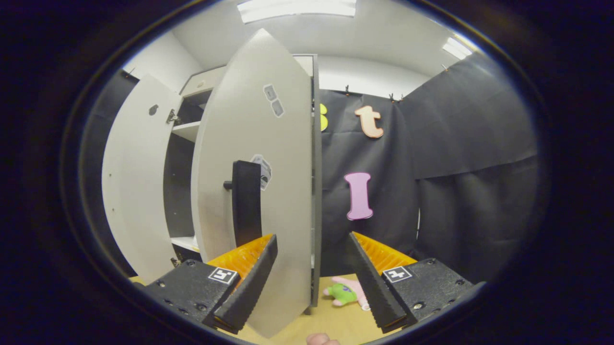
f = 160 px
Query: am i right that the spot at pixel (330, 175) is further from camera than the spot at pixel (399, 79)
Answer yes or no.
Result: no
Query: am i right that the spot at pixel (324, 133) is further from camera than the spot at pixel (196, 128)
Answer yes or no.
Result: yes
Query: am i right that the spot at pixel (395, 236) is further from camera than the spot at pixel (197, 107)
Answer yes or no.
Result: yes
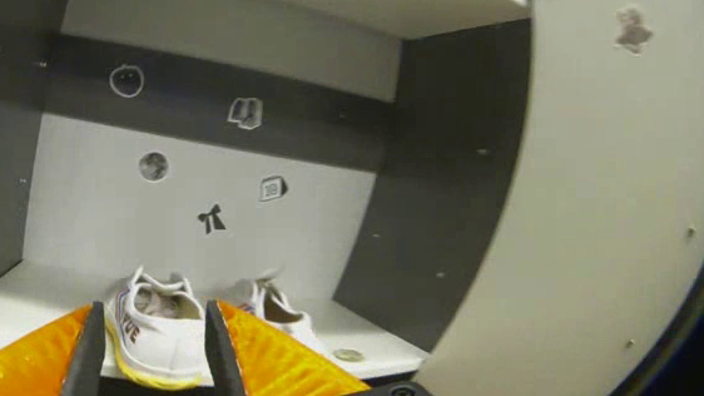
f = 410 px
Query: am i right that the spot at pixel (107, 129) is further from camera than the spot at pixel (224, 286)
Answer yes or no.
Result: no
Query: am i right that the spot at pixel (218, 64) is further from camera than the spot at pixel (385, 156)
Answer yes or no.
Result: no
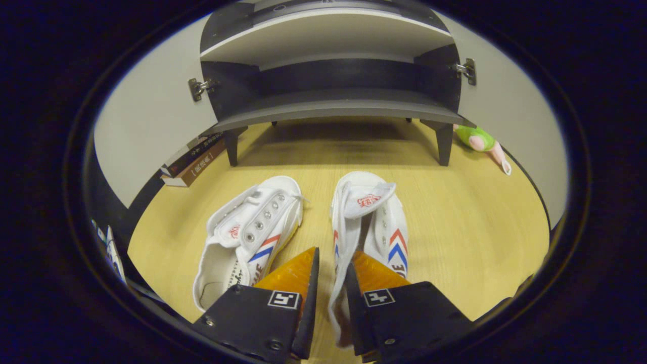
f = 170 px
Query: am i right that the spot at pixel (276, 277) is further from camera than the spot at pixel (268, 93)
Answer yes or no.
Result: no
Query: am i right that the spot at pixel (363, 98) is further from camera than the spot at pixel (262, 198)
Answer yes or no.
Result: yes
